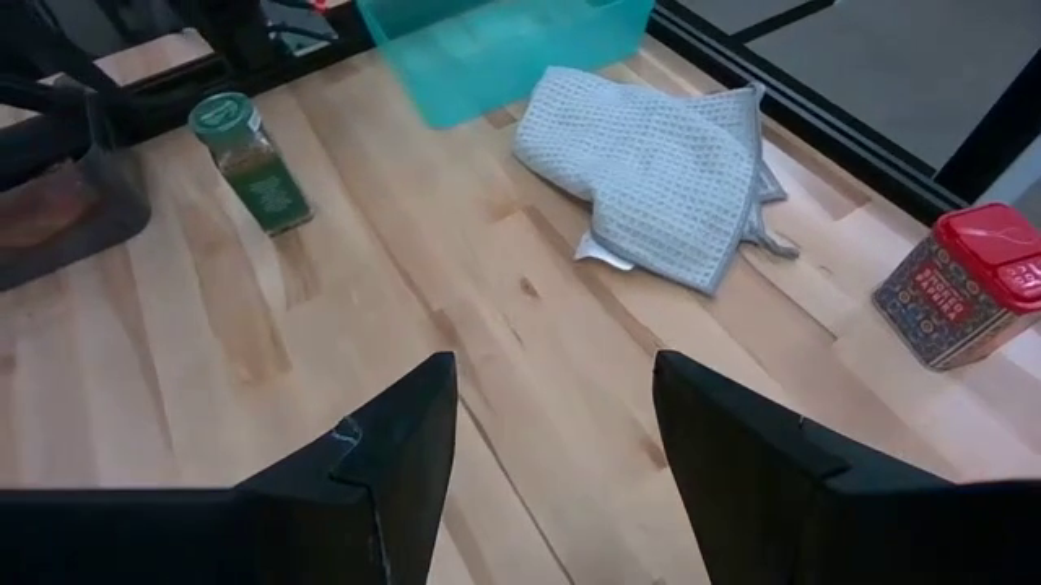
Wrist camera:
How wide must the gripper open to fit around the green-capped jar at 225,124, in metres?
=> 0.044 metres
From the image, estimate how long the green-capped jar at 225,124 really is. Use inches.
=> 4.4 inches
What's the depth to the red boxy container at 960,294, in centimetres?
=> 29.8 centimetres
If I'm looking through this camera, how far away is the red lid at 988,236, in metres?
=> 0.289 metres
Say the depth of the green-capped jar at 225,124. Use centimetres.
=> 36.0 centimetres
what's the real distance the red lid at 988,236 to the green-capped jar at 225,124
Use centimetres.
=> 47.5 centimetres
